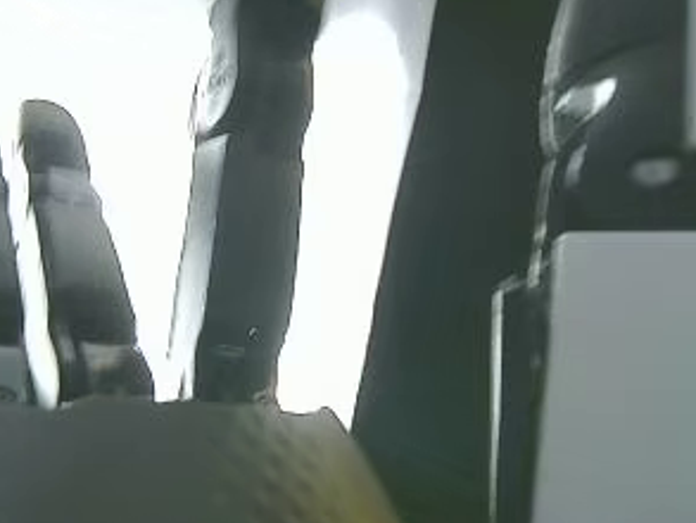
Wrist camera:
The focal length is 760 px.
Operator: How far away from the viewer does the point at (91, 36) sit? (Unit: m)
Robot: 0.465 metres
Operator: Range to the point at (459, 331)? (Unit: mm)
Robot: 901 millimetres
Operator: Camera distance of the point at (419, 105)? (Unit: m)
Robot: 0.880 metres
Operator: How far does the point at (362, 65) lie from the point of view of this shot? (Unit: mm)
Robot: 756 millimetres
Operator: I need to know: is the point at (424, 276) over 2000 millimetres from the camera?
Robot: no
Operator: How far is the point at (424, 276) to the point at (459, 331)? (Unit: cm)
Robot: 7.6 centimetres
